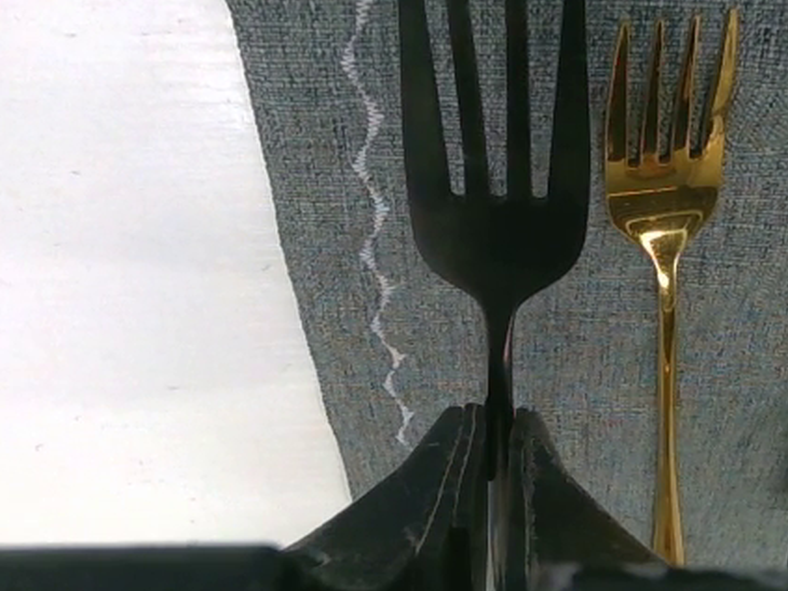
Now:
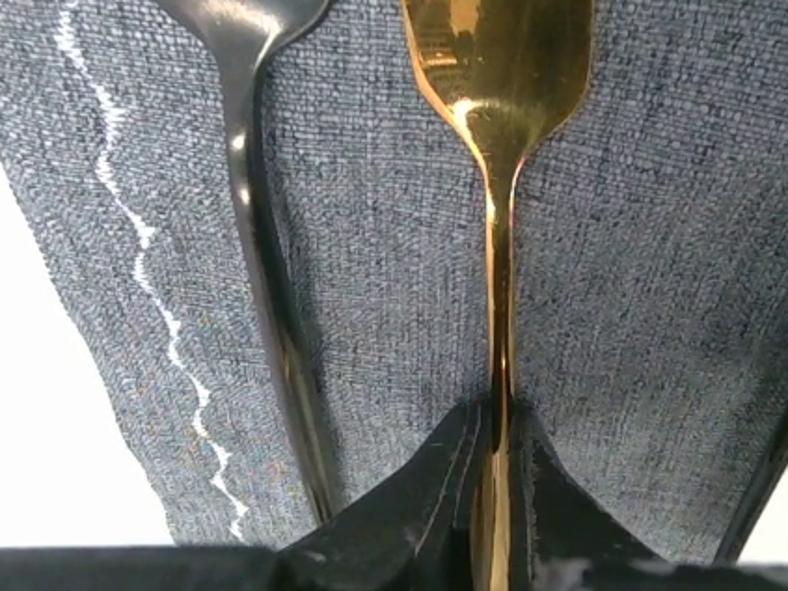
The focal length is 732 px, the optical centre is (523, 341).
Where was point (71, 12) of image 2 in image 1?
[374, 238]
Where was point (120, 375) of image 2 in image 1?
[358, 456]
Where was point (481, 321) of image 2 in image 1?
[624, 374]
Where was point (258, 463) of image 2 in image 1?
hidden
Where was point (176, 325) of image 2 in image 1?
[407, 413]
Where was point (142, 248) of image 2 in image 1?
[392, 367]
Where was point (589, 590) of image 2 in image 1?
on the gripper
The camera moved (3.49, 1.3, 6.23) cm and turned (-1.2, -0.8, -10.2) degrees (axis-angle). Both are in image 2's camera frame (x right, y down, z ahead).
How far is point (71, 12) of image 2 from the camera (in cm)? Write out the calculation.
Same point in image 1: (374, 238)
Lens distortion: small
Without the rotation = (374, 238) rotated by (1.2, 0.8, 10.2) degrees = (406, 199)
Parallax in x = 406 - 71 = 335 px
Pixels from centre = 406 - 523 = -117 px
Depth = (focal length · move right - pixels from centre · move ahead) / parallax = (732 · 3.49 - (-117) · 6.23) / 335 = (2554.68 - (-728.91)) / 335 = 3283.59 / 335 = 9.8 cm
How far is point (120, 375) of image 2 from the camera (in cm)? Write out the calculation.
Same point in image 1: (358, 456)
Lens distortion: small
Without the rotation = (358, 456) rotated by (1.2, 0.8, 10.2) degrees = (353, 410)
Parallax in x = 353 - 120 = 233 px
Pixels from centre = 353 - 523 = -170 px
Depth = (focal length · move right - pixels from centre · move ahead) / parallax = (732 · 3.49 - (-170) · 6.23) / 233 = (2554.68 - (-1059.1)) / 233 = 3613.78 / 233 = 15.5 cm
